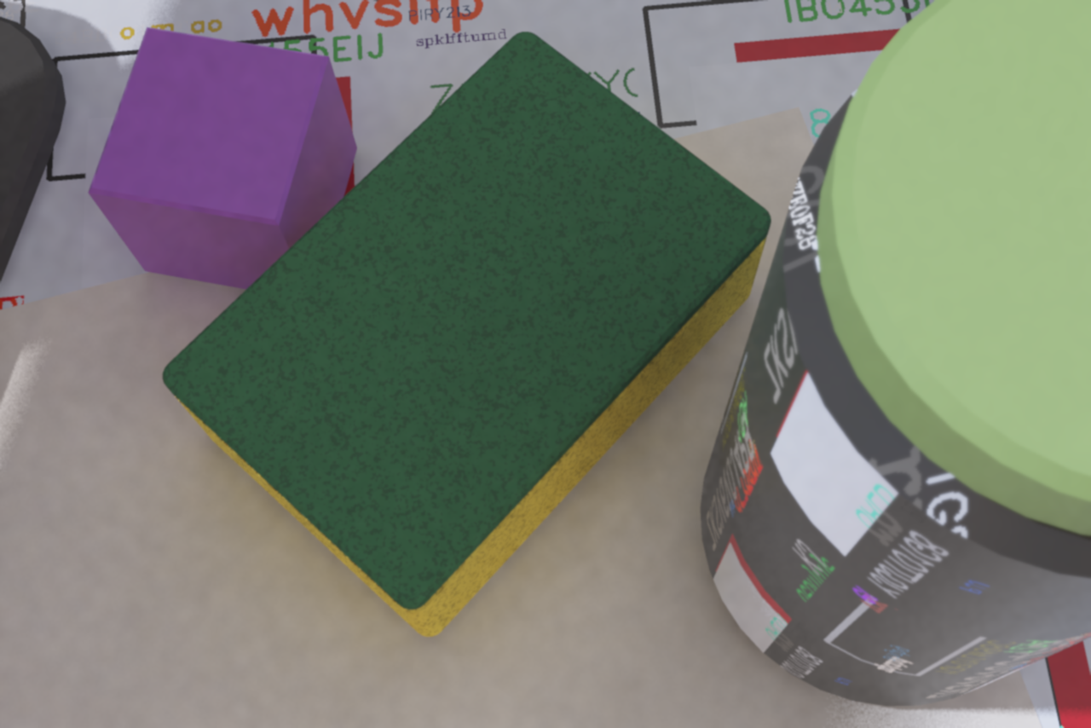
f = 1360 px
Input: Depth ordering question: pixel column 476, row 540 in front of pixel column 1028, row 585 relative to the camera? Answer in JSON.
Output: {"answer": false}
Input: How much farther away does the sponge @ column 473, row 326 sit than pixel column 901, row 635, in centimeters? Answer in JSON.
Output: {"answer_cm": 6.1}
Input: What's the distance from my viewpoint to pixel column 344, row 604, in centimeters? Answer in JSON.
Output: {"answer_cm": 29.4}
